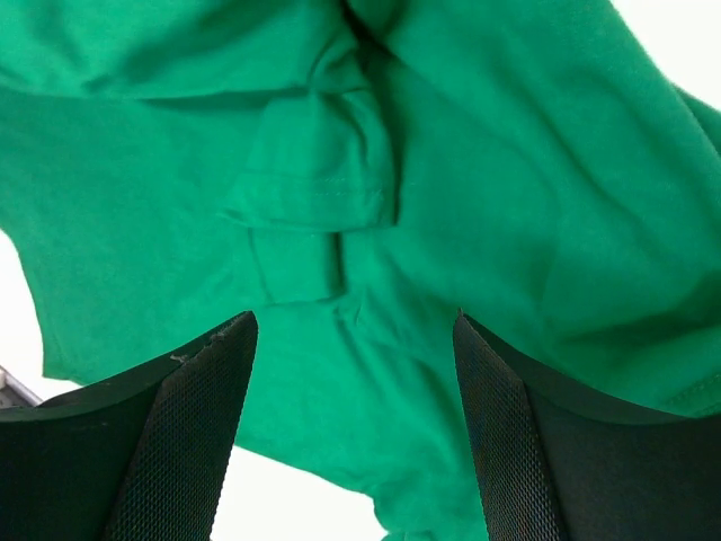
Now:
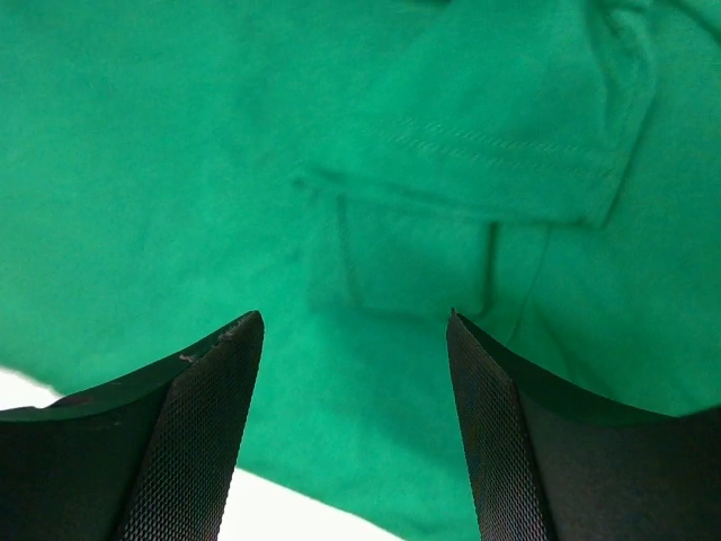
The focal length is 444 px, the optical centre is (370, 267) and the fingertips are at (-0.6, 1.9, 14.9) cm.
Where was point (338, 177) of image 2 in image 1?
[244, 216]
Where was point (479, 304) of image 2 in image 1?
[330, 285]
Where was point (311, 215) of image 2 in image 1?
[235, 242]
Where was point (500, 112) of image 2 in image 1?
[304, 160]
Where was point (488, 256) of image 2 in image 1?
[330, 255]
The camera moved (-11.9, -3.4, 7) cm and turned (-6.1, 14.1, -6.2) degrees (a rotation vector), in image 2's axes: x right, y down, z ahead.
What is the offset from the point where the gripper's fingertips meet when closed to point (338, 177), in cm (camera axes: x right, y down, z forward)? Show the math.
In image 1: (244, 216)
Lens distortion: small
With the camera's turn undone = (244, 216) rotated by (6.1, -14.1, 6.2) degrees = (120, 137)
Shift in x = 120 - 338 = -218 px
Pixels from centre = 120 - 370 = -250 px
Depth = (focal length × move right - pixels from centre × move ahead) / shift = (444 × (-11.9) - (-250) × 7) / (-218) = (-5283.6 - (-1750)) / (-218) = -3533.6 / (-218) = 16.2 cm
Right of the camera = (x - centre x) × depth / focal length = (338 - 370) × 16.2 / 444 = -1.2 cm
Down from the camera = (y - centre y) × depth / focal length = (177 - 267) × 16.2 / 444 = -3.3 cm
From the fingertips = (right, down, depth) - fingertips = (-1.2, -3.3, 16.2) - (-0.6, 1.9, 14.9) = (-0.6, -5.2, 1.3) cm
Between the fingers? no
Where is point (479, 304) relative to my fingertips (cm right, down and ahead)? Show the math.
In image 1: (330, 285)
Lens distortion: small
With the camera's turn undone = (330, 285) rotated by (6.1, -14.1, 6.2) degrees = (216, 226)
Shift in x = 216 - 479 = -263 px
Pixels from centre = 216 - 370 = -154 px
Depth = (focal length × move right - pixels from centre × move ahead) / shift = (444 × (-11.9) - (-154) × 7) / (-263) = (-5283.6 - (-1078)) / (-263) = -4205.6 / (-263) = 16.0 cm
Right of the camera = (x - centre x) × depth / focal length = (479 - 370) × 16.0 / 444 = 3.9 cm
Down from the camera = (y - centre y) × depth / focal length = (304 - 267) × 16.0 / 444 = 1.3 cm
From the fingertips = (right, down, depth) - fingertips = (3.9, 1.3, 16.0) - (-0.6, 1.9, 14.9) = (4.5, -0.6, 1.1) cm
Between the fingers? maybe
